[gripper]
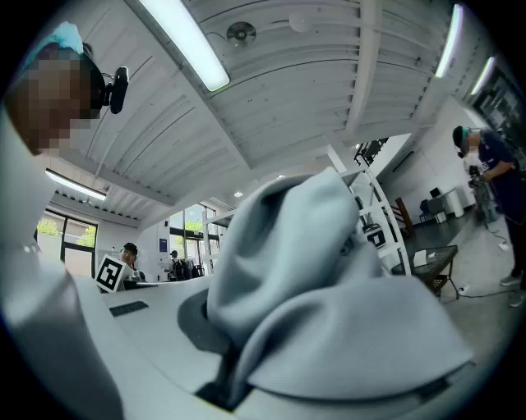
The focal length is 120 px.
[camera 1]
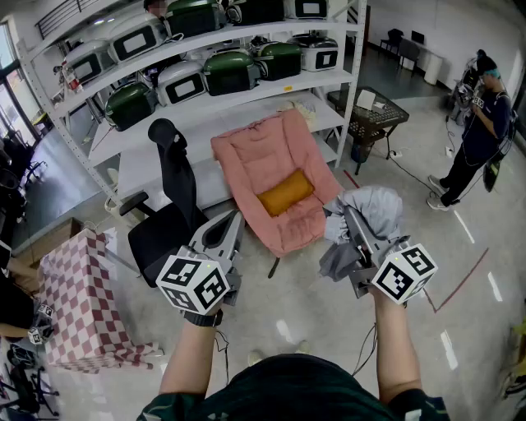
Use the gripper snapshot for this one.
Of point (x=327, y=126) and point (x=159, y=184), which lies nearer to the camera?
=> point (x=327, y=126)
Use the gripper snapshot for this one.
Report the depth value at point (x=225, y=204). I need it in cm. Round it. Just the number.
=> 580
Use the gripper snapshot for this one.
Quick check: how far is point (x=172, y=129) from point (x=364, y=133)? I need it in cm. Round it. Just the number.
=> 302
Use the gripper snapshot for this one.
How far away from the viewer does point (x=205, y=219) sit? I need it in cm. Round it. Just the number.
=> 144
